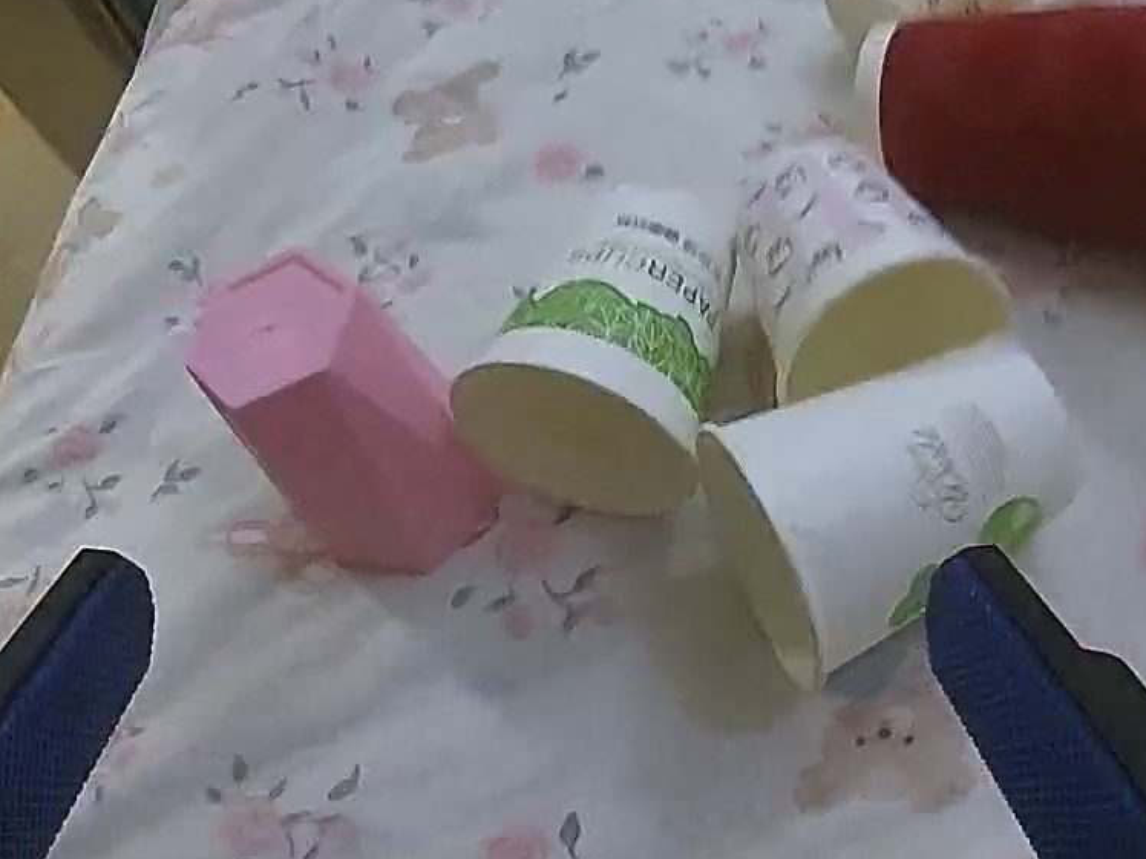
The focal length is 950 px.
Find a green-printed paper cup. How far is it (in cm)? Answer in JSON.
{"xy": [579, 406], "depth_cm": 24.5}
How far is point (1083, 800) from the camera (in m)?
0.067
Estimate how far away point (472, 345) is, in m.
0.338
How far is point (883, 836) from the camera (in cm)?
19.1
